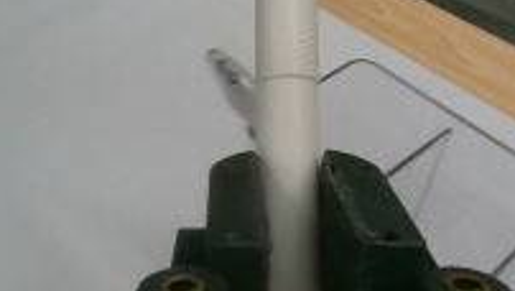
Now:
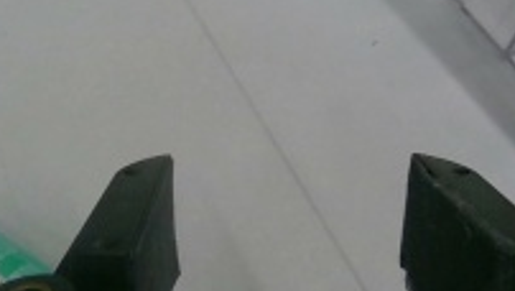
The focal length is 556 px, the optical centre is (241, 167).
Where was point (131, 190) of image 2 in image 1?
on the gripper
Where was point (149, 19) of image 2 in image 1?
out of view
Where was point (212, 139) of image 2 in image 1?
out of view
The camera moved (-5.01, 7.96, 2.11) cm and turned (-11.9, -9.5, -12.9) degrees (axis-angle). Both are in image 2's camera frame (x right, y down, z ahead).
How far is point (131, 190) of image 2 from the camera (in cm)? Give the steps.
In image 1: it moves with the camera, so can't triangulate
Estimated depth ≈ 9.0 cm
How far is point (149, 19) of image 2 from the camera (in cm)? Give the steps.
In image 1: out of view, so can't triangulate
Estimated depth ≈ 23.3 cm
